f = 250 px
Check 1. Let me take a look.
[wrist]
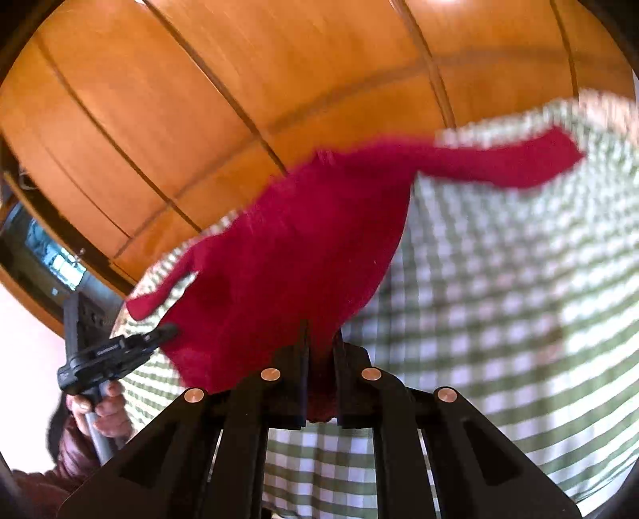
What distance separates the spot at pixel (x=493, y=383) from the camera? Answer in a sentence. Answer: The depth of the spot at pixel (x=493, y=383) is 5.6 inches.
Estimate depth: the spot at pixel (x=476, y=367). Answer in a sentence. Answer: In this image, the depth of the spot at pixel (x=476, y=367) is roughly 6.1 inches.
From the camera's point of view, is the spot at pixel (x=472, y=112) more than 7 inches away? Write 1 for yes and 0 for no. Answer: 1
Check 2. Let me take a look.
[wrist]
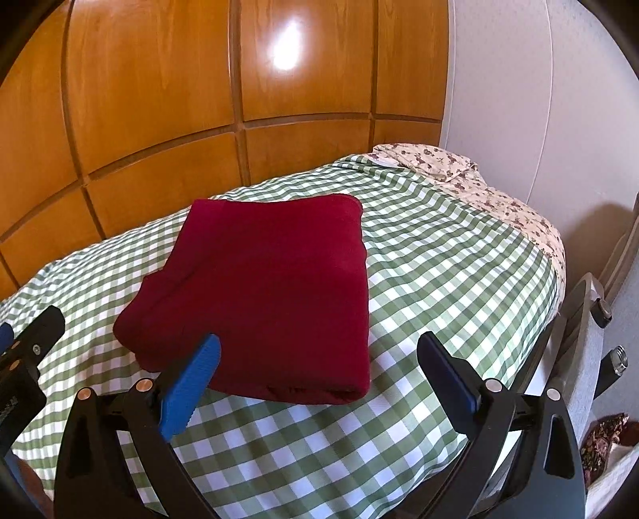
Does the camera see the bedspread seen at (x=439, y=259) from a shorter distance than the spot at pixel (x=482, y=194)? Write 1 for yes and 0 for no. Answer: 1
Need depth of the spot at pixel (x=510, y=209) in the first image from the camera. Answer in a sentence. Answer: Judging by eye, the spot at pixel (x=510, y=209) in the first image is 8.6 inches from the camera.
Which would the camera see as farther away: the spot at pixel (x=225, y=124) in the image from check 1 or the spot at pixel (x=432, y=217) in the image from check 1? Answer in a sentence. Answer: When the spot at pixel (x=225, y=124) in the image from check 1 and the spot at pixel (x=432, y=217) in the image from check 1 are compared by camera distance, the farther is the spot at pixel (x=225, y=124) in the image from check 1.
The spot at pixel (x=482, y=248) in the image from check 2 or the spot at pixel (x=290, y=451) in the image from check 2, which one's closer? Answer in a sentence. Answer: Out of the spot at pixel (x=290, y=451) in the image from check 2 and the spot at pixel (x=482, y=248) in the image from check 2, closest to the camera is the spot at pixel (x=290, y=451) in the image from check 2.
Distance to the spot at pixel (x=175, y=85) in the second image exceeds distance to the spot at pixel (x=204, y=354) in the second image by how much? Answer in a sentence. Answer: The spot at pixel (x=175, y=85) in the second image sits deeper in the scene than the spot at pixel (x=204, y=354) in the second image, by 9.6 inches.
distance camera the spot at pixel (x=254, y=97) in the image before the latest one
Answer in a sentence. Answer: From where the picture was taken, the spot at pixel (x=254, y=97) in the image before the latest one is about 16.6 inches away.
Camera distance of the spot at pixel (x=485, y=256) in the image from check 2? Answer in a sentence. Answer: Relative to the camera, the spot at pixel (x=485, y=256) in the image from check 2 sits at a depth of 13.4 inches.
